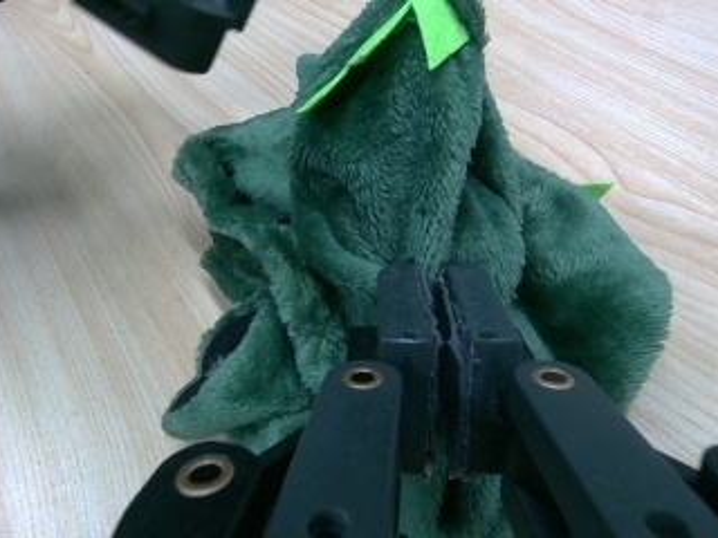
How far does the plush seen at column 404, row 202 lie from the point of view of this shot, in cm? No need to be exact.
11 centimeters
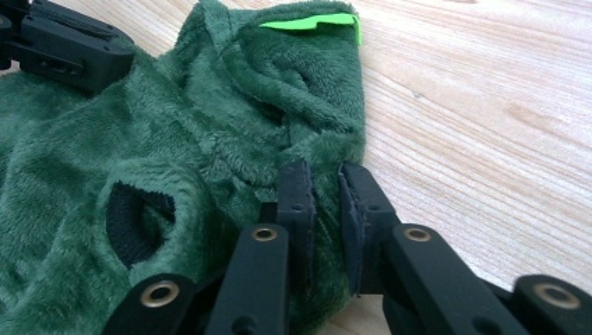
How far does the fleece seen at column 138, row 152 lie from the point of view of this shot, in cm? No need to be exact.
10 centimeters
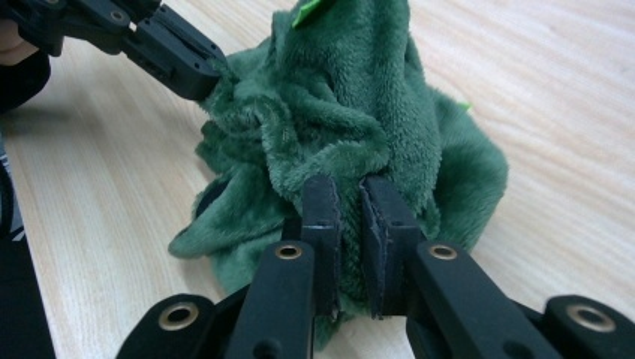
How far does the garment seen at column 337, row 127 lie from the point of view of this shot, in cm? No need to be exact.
10 centimeters
